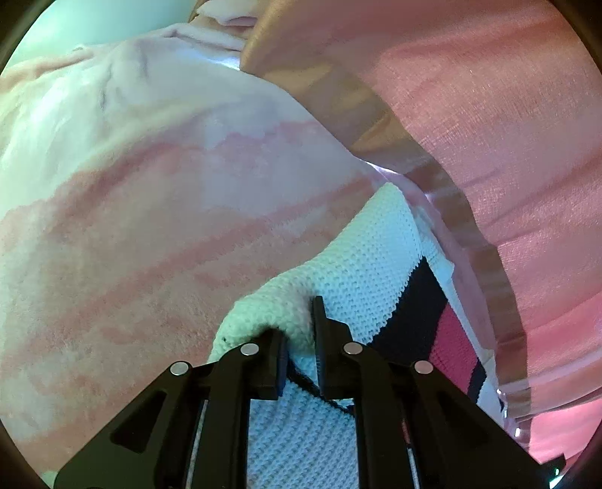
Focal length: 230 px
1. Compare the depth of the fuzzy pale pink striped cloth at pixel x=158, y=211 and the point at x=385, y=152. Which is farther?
the point at x=385, y=152
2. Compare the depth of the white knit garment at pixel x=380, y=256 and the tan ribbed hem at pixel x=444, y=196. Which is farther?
the tan ribbed hem
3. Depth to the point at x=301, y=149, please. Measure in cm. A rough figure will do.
23 cm
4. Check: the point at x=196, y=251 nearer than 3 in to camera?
no
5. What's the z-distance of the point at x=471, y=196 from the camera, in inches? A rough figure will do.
9 in
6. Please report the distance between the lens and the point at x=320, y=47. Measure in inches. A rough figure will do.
7 in
